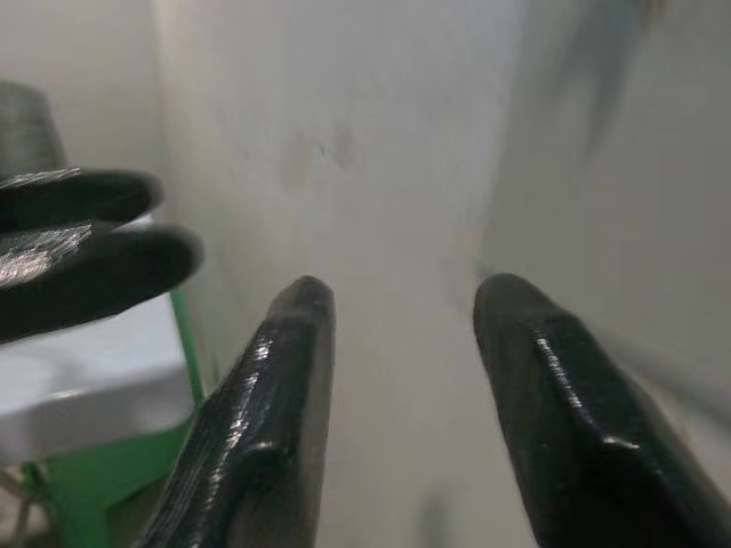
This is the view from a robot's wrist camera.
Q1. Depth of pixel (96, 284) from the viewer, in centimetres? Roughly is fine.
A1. 12 centimetres

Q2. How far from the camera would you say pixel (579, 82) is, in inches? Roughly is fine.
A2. 5 inches

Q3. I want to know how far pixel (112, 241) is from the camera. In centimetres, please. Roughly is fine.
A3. 12 centimetres

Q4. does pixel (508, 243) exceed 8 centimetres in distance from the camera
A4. yep

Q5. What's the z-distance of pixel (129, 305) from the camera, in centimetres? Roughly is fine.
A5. 12 centimetres

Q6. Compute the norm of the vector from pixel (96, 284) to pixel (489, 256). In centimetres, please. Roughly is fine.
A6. 13 centimetres

